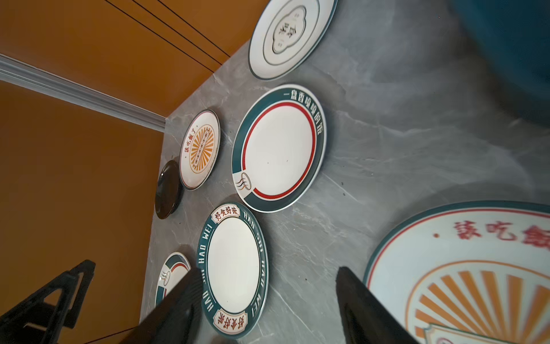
Input: If we only count the gripper's forward direction, how far is the cream plate at (293, 23) from the fingertips? [metres] Answer in JSON.
Output: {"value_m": 0.338}
Input: I need to line up with the cream plate at (293, 23). How far sideways? [metres] Answer in JSON. Positive means right.
Output: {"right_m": 0.038}
Input: To center the gripper's aim on the cream plate at (293, 23), which vertical direction in the camera picture? Answer in JSON.
Output: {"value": "up"}
